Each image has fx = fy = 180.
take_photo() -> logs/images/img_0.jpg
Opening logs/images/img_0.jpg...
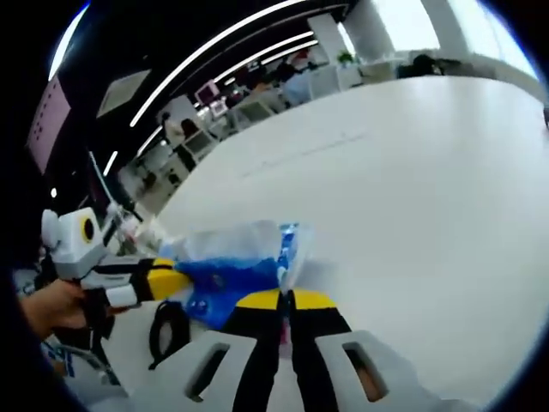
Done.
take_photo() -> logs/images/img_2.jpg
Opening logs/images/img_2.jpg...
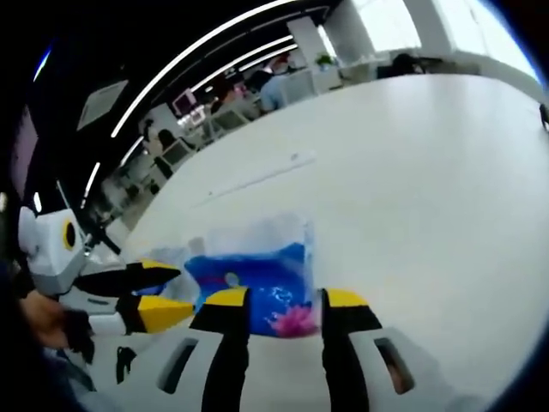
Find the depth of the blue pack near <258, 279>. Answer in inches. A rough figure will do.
6 inches

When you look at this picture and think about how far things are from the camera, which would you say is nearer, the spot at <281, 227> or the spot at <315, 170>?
The spot at <281, 227>

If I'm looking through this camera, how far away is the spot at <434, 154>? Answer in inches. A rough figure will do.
7 inches

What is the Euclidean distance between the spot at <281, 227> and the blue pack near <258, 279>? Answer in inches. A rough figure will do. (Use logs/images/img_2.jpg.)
3 inches

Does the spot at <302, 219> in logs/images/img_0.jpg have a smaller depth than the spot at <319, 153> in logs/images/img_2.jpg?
Yep

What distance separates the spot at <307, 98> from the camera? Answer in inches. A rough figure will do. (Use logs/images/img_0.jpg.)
64 inches

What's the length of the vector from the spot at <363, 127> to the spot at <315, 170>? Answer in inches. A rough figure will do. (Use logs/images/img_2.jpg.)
6 inches

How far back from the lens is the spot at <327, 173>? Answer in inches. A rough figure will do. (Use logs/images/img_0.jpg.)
11 inches

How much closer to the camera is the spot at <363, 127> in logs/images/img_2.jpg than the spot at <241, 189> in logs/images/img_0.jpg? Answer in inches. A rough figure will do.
4 inches

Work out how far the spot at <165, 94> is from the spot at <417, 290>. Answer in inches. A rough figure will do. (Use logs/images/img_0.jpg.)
239 inches

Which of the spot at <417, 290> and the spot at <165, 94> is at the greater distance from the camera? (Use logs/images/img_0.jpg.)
The spot at <165, 94>

